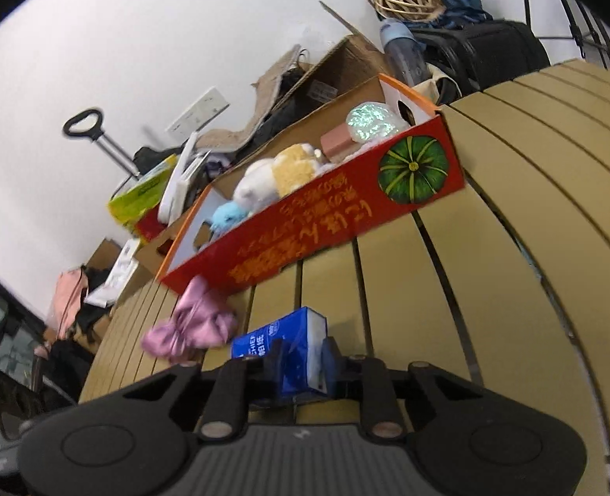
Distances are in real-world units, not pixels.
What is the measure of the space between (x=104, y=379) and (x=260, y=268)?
1.448ft

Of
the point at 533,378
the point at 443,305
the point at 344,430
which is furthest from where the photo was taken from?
the point at 443,305

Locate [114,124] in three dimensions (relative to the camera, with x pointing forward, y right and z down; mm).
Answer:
(925, -767, -525)

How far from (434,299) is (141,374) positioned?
1.251ft

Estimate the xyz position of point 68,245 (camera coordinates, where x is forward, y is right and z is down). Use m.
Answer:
(1.332, -1.431, -0.061)

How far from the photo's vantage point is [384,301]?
7.50 inches

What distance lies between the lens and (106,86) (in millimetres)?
811

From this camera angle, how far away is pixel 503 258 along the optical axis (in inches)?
6.01

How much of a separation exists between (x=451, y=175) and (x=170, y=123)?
1047 millimetres

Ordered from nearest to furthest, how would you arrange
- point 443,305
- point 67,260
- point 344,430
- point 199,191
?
point 344,430
point 443,305
point 199,191
point 67,260

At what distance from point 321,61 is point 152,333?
18.51 inches

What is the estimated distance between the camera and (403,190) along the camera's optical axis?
0.220 meters

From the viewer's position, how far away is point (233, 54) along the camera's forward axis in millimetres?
780

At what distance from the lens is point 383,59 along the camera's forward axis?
473 mm

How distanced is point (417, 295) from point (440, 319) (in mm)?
25

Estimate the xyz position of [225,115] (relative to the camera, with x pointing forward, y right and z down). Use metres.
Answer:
(0.929, -0.277, -0.472)

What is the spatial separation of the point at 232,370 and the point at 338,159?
30.5cm

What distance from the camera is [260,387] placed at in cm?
9.0

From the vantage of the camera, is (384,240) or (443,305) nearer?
(443,305)

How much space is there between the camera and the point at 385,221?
24.3cm

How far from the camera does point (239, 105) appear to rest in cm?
90.3

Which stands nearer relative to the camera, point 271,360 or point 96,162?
point 271,360
